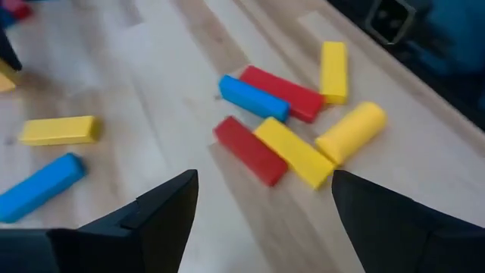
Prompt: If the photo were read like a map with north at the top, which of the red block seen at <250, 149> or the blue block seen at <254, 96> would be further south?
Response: The red block.

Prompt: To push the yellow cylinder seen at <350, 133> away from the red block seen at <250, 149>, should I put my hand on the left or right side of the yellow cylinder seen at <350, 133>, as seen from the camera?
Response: Left.

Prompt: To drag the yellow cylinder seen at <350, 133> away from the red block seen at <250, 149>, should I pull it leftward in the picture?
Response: No.

